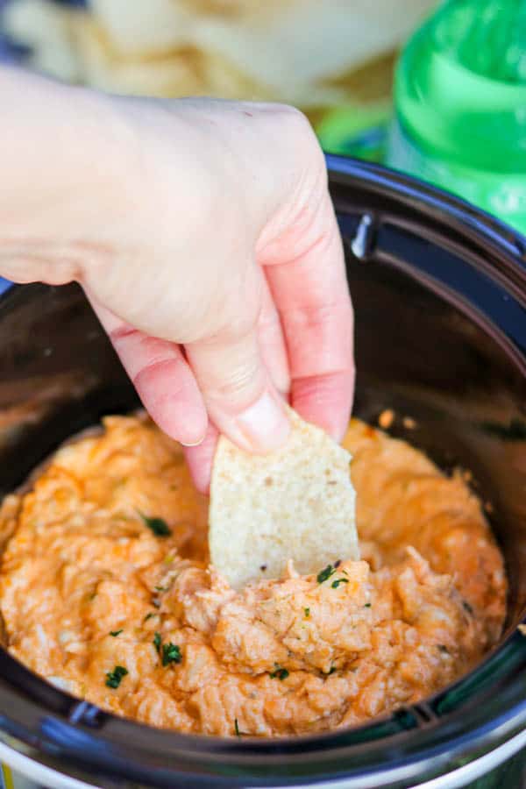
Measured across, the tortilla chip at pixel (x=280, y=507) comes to five centimetres.
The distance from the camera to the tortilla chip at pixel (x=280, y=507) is forty-two centimetres.
